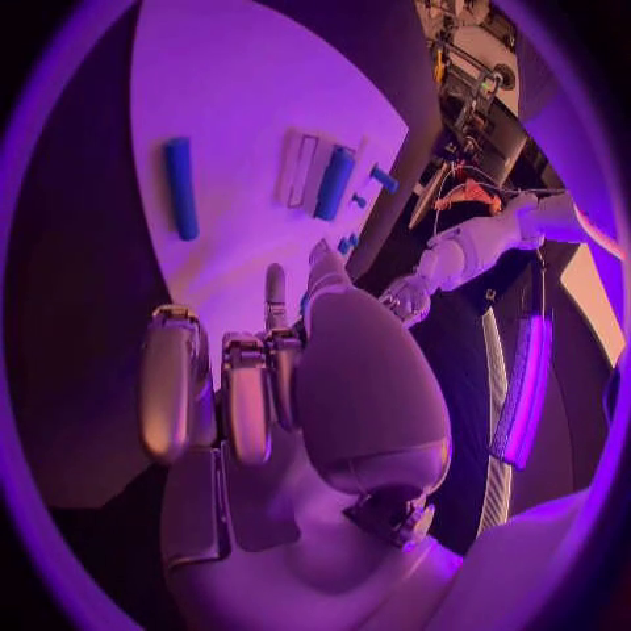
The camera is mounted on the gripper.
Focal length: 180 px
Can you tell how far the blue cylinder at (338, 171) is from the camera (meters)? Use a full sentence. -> From the lens, the blue cylinder at (338, 171) is about 0.139 m away.
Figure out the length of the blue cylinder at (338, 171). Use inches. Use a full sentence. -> Judging from the image, the blue cylinder at (338, 171) is about 2.4 in long.
